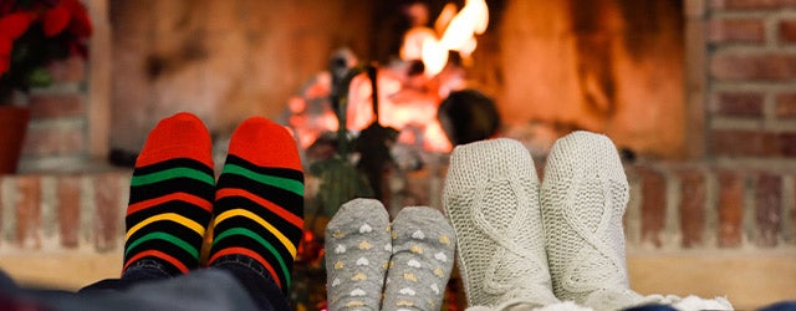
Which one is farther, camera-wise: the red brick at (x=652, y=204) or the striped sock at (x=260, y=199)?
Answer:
red brick
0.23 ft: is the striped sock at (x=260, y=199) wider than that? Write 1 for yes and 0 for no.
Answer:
1
